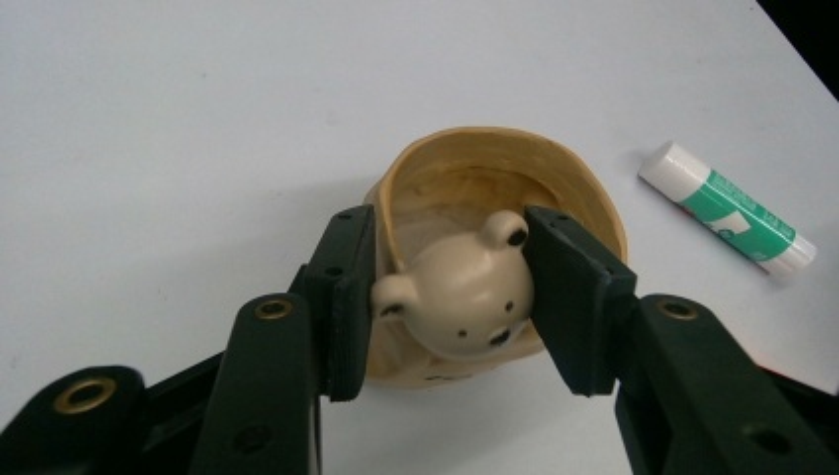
(1) Looking at this picture, how long is the green-and-white glue stick at [745, 222]? Tell me briefly.
Solution: My estimate is 9.8 cm.
(2) Estimate depth: the green-and-white glue stick at [745, 222]. Tell me briefly.
Solution: 23.2 cm.
